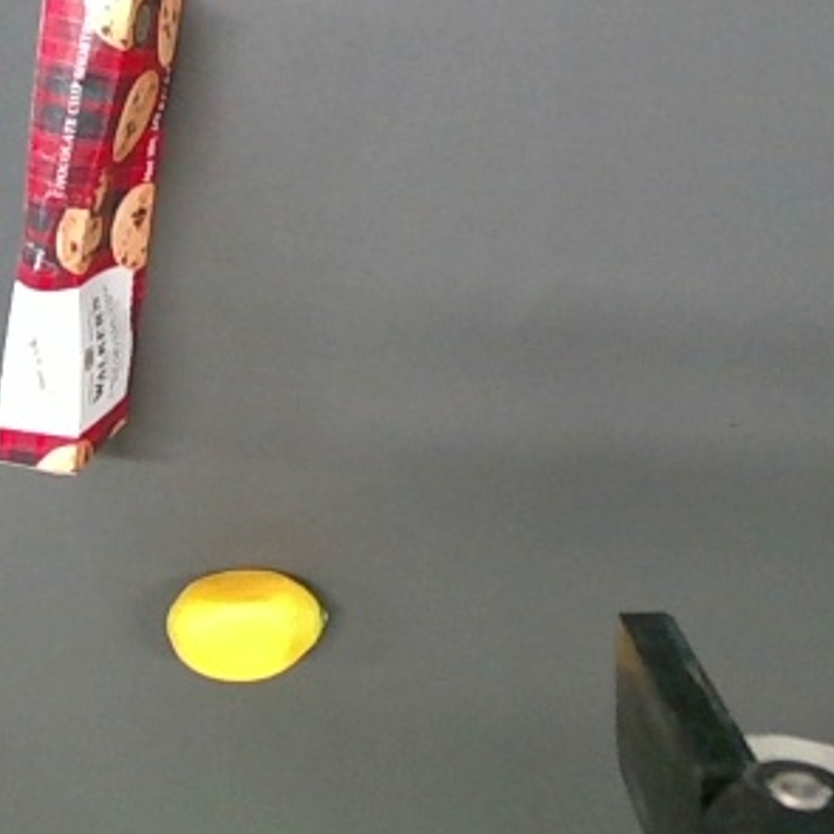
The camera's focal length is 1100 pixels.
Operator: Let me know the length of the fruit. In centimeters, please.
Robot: 8.3 cm
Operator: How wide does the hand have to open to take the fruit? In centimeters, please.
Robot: 5.7 cm
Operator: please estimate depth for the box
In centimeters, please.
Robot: 49.2 cm
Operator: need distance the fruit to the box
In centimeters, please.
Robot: 22.7 cm
